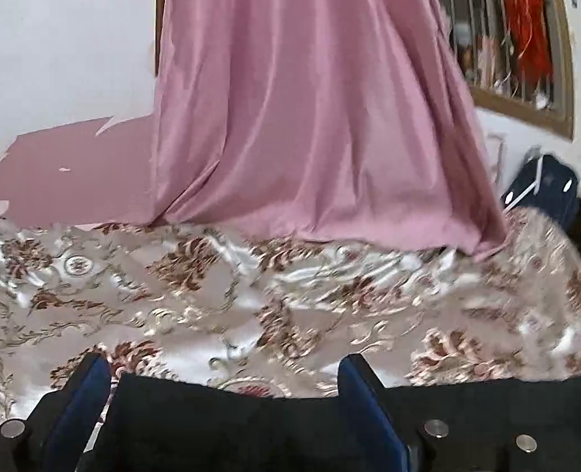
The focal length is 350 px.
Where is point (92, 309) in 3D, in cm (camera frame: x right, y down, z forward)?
(-26.8, 9.9, 41.3)

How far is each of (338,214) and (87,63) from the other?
0.800m

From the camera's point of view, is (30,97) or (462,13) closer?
(30,97)

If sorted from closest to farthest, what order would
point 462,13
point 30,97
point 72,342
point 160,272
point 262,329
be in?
point 72,342 < point 262,329 < point 160,272 < point 30,97 < point 462,13

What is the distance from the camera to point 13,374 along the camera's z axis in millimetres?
266

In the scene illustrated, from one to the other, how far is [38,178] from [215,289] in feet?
2.331

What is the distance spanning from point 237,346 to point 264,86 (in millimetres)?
607

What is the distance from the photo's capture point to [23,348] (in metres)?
0.301

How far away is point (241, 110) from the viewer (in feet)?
2.575

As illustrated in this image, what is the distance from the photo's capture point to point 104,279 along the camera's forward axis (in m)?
0.564

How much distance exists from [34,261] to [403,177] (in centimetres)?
89.9

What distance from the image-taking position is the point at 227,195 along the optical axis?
855mm

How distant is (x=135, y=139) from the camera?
841 mm

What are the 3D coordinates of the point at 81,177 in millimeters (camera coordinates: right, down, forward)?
(-569, -176, 835)

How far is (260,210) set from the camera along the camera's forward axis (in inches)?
35.39

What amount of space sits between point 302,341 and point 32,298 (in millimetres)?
474

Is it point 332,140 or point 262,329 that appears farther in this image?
point 332,140

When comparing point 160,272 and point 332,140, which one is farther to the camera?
point 332,140

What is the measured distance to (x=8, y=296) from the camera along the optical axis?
49.1cm

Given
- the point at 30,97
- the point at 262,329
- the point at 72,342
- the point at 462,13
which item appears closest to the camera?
the point at 72,342

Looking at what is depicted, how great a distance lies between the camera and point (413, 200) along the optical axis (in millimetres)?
904

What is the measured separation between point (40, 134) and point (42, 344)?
0.753m

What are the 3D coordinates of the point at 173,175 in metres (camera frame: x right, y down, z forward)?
(-0.272, -0.146, 0.786)
